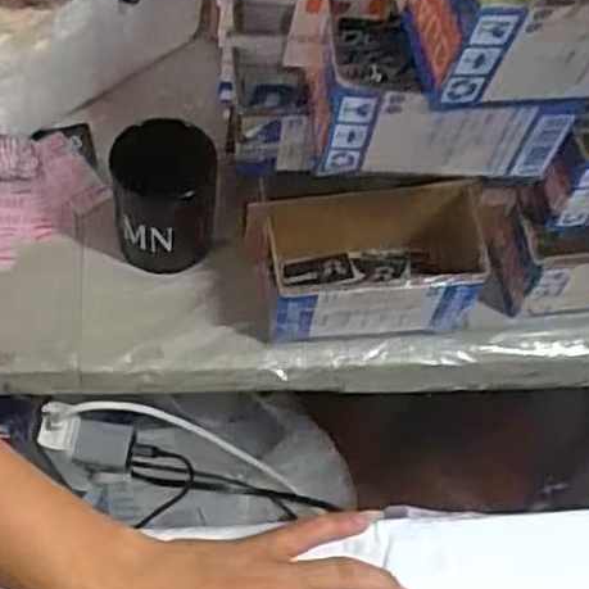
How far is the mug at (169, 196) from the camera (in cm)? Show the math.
Endpoints: (162, 118), (162, 275)
Physical size ~ 12.5 cm
Size in pixels = 275 - 118 = 157 px
Focal length ~ 870 px
Depth = focal length * physical size / size in pixels = 870 * 12.5 / 157 = 69.3 cm
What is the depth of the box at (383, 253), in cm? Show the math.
Endpoints: (262, 271), (485, 254)
Physical size ~ 17.3 cm
Size in pixels = sqrt((485 - 262)**2 + (271 - 254)**2) = 224 px
Depth = focal length * physical size / size in pixels = 870 * 17.3 / 224 = 67.2 cm
